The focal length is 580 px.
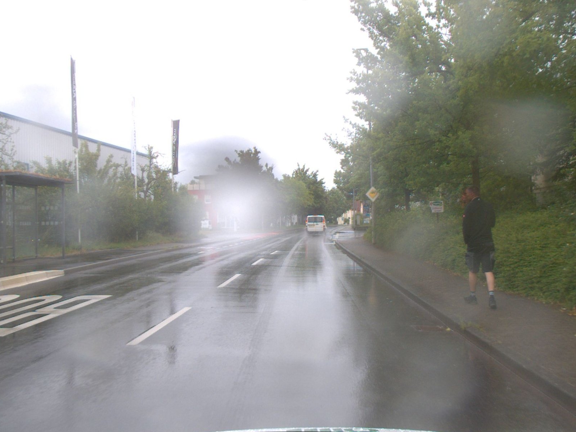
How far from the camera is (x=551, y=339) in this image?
21.5 feet

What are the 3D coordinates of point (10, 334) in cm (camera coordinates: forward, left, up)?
(780, 367, -150)

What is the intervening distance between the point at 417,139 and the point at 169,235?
72.0 feet

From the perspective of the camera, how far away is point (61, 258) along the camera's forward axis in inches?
806

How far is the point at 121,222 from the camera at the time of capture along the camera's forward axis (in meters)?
28.7

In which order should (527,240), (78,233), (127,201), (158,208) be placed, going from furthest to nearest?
(158,208) > (127,201) > (78,233) > (527,240)

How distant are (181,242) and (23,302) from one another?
23.1 m

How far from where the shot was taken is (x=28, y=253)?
2050cm

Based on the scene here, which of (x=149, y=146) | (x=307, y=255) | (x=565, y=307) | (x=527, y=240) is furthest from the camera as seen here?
(x=307, y=255)

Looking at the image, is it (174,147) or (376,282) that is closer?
(376,282)

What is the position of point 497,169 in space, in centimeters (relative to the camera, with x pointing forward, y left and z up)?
(1965, -714, 151)

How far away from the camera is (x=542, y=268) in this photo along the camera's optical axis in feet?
32.3

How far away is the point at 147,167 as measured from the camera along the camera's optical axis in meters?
42.4

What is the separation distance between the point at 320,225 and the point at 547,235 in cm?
4218

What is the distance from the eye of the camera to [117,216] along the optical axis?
3009 centimetres

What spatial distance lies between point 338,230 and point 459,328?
23.2 metres

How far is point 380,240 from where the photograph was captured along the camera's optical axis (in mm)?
28561

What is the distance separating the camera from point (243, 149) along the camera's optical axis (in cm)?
6944

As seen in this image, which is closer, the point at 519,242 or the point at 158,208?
the point at 519,242

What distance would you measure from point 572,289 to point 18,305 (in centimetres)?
929

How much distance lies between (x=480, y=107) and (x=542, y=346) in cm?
1229

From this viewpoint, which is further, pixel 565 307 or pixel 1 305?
pixel 1 305

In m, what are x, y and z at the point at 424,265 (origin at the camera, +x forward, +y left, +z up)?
(17.04, -4.01, -1.40)
